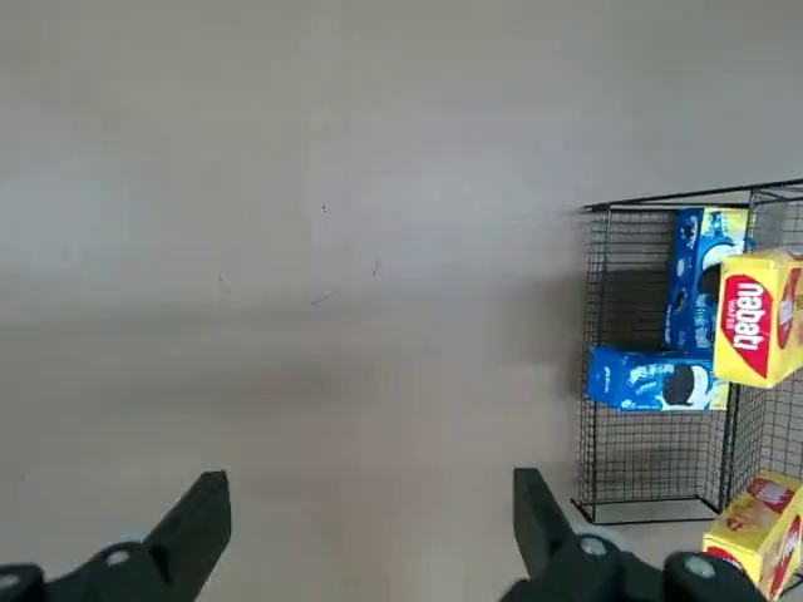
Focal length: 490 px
In the left-right direction, the yellow snack box at x=759, y=316 is displaced from the claw by 25.9 cm to the right.
The gripper's remaining advance to be level with the yellow snack box at x=759, y=316 is 18.9 cm.
To aim directly at the yellow snack box at x=759, y=316, the end effector must shift, in its own camera frame, up.
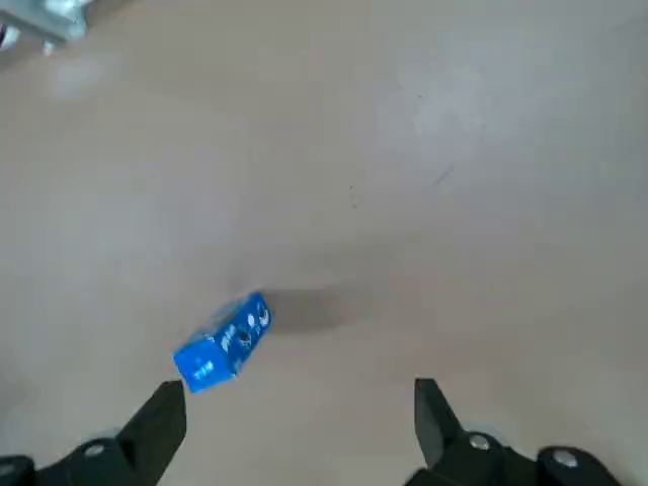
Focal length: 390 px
In the left-right direction, the box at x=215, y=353 is displaced from the claw by 11.4 cm to the left.
The gripper's remaining advance to be level with the box is 26.7 cm.
